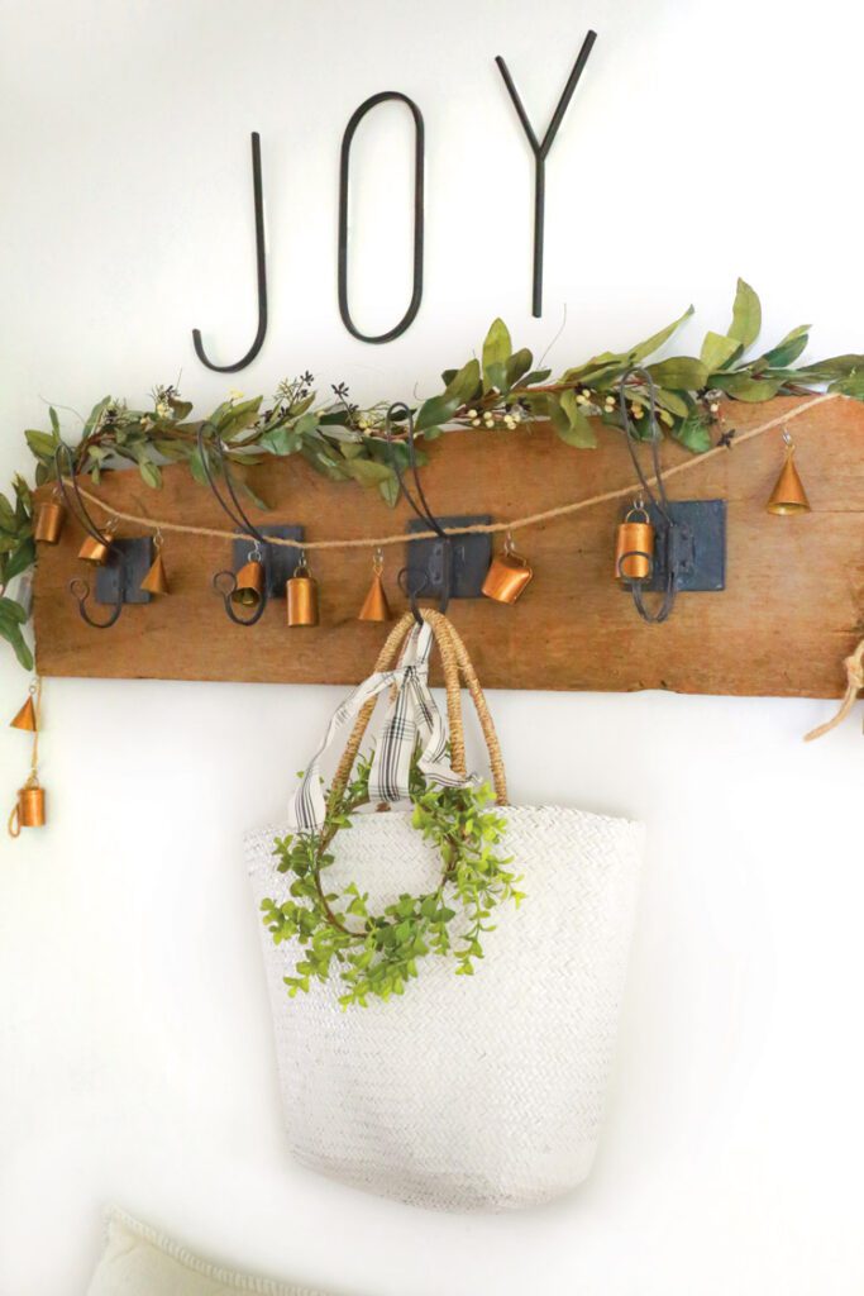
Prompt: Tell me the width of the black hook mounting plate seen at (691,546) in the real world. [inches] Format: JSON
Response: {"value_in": 3.7}

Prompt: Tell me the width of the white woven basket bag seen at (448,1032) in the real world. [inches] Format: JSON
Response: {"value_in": 13.8}

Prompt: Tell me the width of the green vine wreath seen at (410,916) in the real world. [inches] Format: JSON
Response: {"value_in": 10.4}

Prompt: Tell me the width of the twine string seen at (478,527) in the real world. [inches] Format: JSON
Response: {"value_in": 0.2}

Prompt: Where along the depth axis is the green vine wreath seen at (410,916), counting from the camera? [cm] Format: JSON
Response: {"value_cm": 142.3}

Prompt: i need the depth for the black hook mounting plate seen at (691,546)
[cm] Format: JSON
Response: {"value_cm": 143.6}

